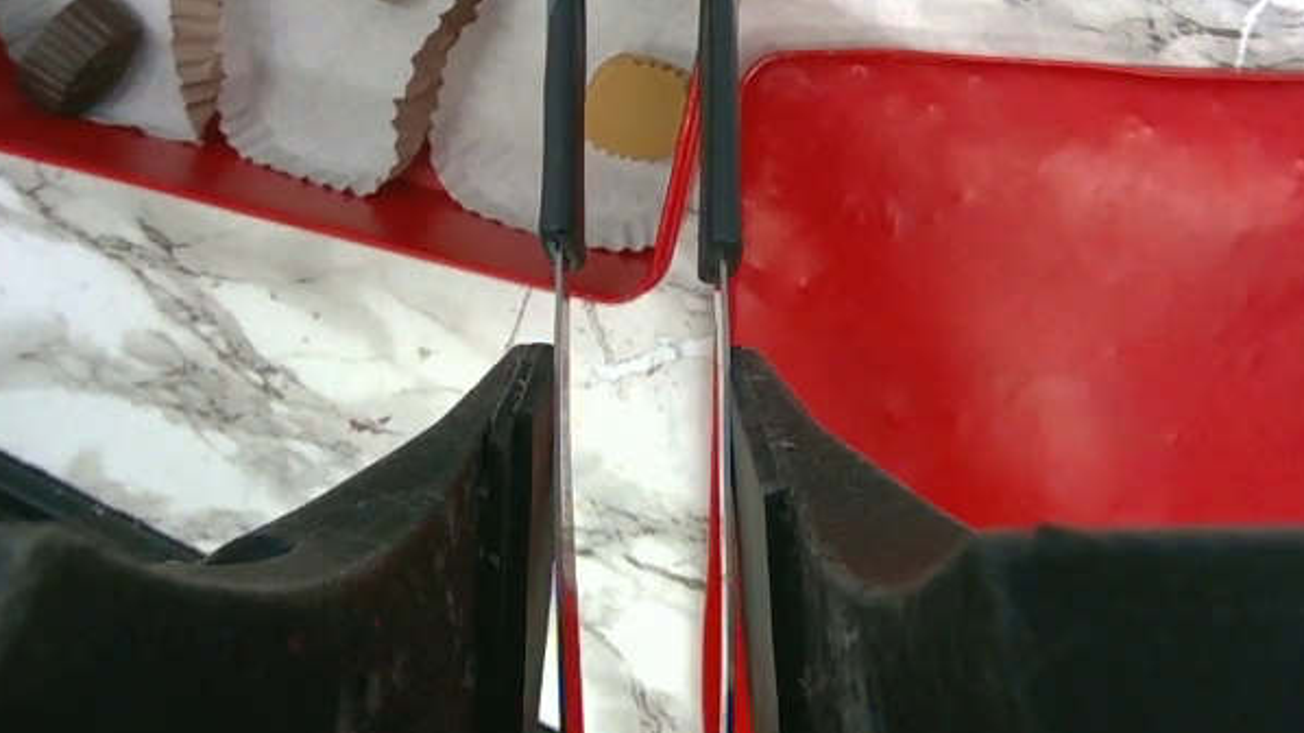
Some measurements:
With a gradient filter shading the upper part of the frame, which of the dark round chocolate at (83, 46) or the red lid at (1111, 275) receives heavier shading?
the dark round chocolate

If the picture were gradually cropped from its right side, which of the dark round chocolate at (83, 46) or the red lid at (1111, 275) would survive longer?
the dark round chocolate

Using pixel coordinates with the origin at the top-left corner, does the dark round chocolate at (83, 46) have a larger x value than the red lid at (1111, 275)?
no

